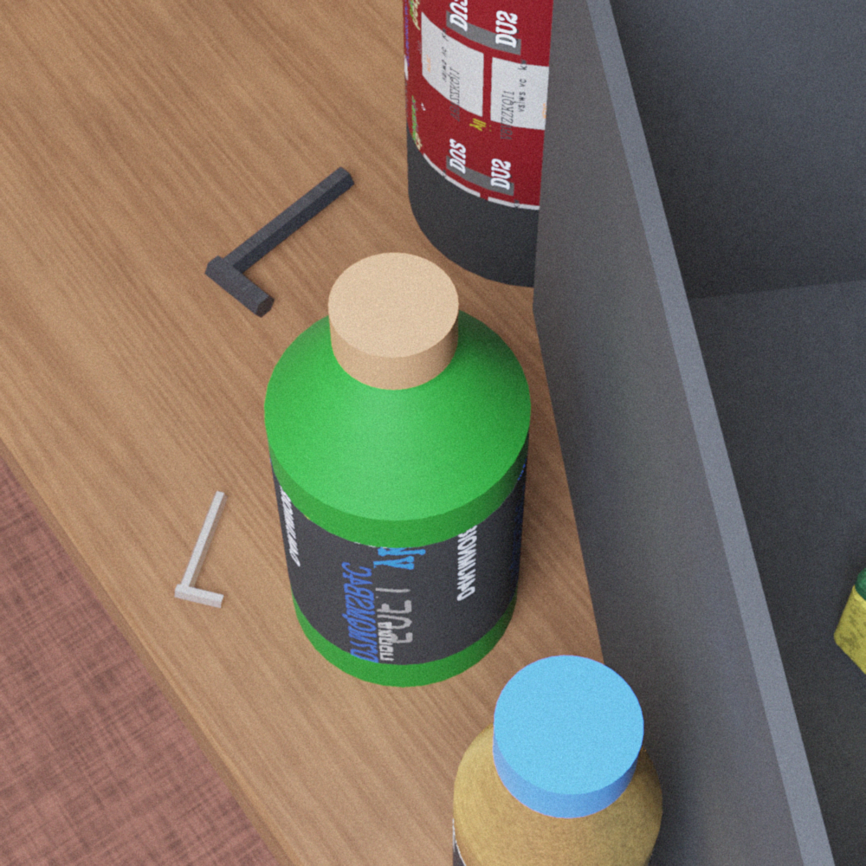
depth at the bottle at pixel (x=400, y=475):
427 millimeters
distance from camera to the hex key at pixel (x=270, y=239):
591 millimeters
Distance (the bottle at pixel (x=400, y=475), the hex key at pixel (x=270, y=239)):
186 millimeters
depth of pixel (x=649, y=791):
386 millimeters
depth of pixel (x=399, y=99):
633 millimeters
distance camera to pixel (x=524, y=863):
379 millimeters
